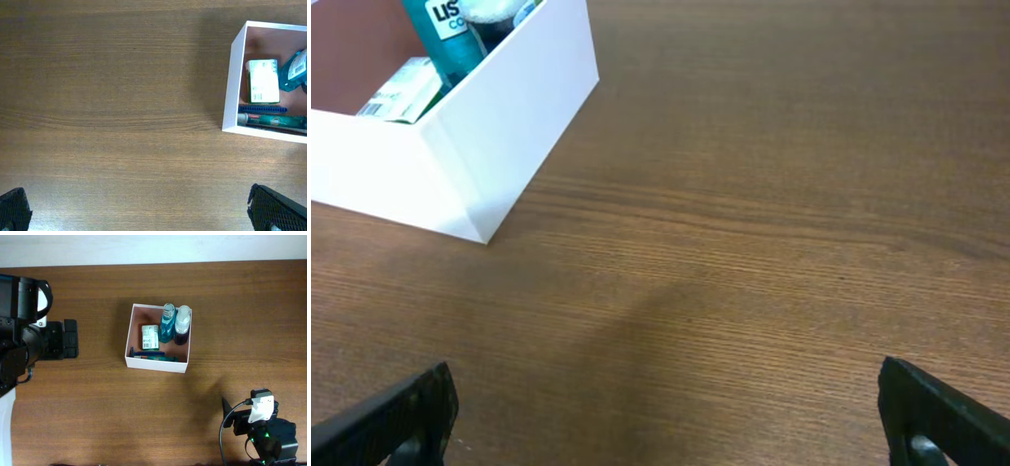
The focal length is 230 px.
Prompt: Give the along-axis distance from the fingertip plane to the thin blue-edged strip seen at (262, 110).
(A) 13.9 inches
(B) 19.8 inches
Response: A

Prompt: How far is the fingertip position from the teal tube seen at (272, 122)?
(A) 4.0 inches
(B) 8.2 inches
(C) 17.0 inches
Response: C

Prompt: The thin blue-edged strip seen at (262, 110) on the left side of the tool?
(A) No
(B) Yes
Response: A

